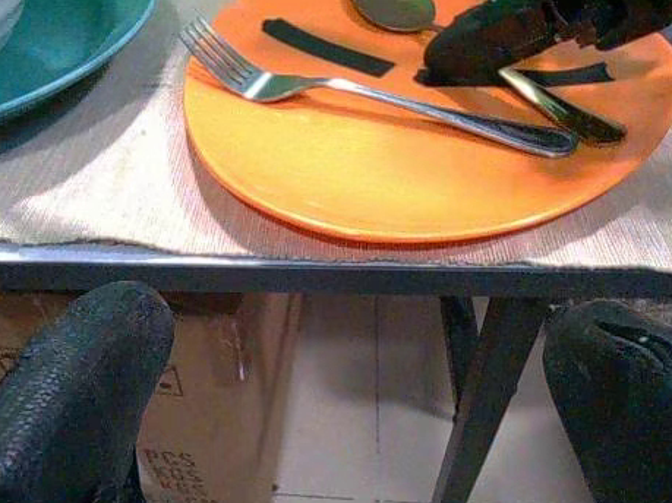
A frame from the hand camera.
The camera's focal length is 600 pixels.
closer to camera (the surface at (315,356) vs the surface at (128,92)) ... the surface at (128,92)
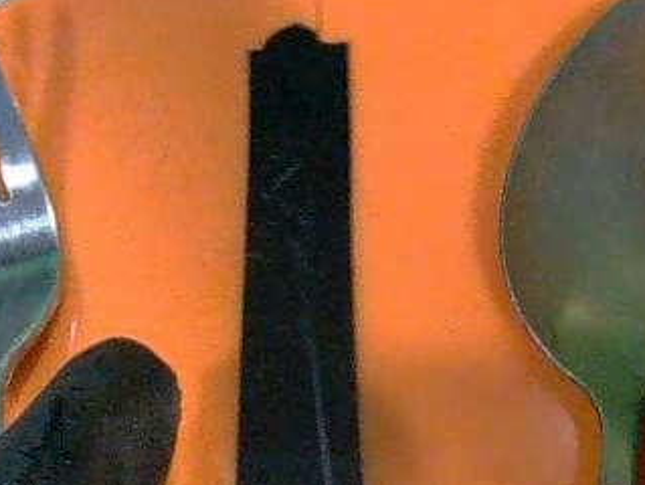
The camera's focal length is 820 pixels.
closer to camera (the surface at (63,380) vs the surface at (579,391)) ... the surface at (63,380)
